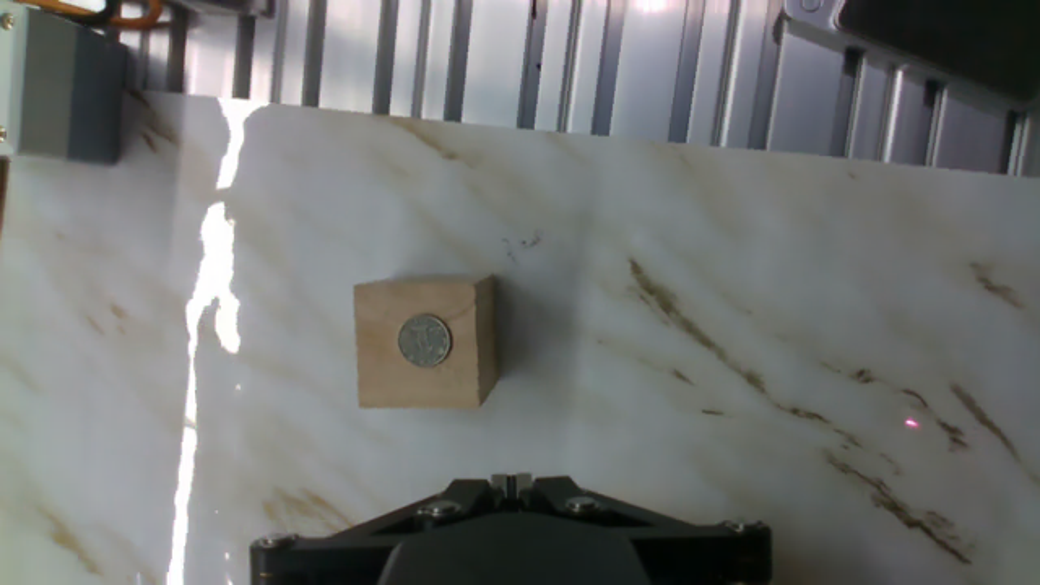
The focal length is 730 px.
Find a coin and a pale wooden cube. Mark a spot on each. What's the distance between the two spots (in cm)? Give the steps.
Coin: pixel (424, 338), depth ≈ 34.1 cm
Pale wooden cube: pixel (398, 384), depth ≈ 34.6 cm
Offset across the image ≈ 2.5 cm
Depth offset = 34.6 - 34.1 = 0.5 cm
Total distance = sqrt(offset across the image^2 + depth offset^2) = sqrt(2.5^2 + 0.5^2) = 2.5 cm
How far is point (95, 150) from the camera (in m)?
0.400
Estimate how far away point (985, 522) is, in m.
0.374
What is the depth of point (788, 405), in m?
0.383
